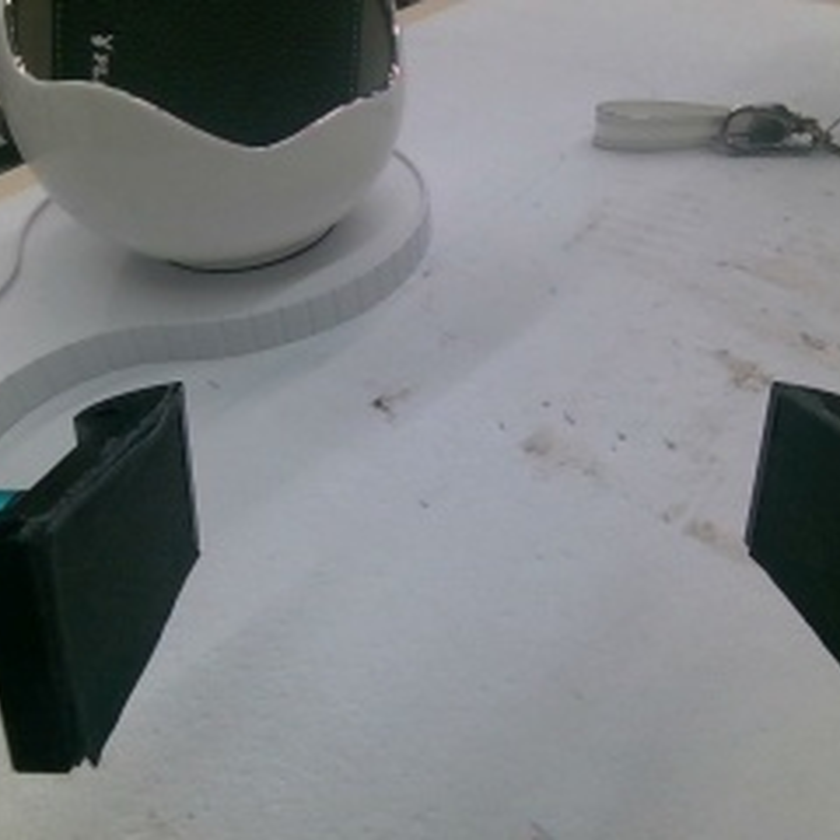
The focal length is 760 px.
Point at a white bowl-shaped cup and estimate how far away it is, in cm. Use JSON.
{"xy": [211, 201], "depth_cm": 23.9}
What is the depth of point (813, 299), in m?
0.276
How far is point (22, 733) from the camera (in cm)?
7.3
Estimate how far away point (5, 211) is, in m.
0.352
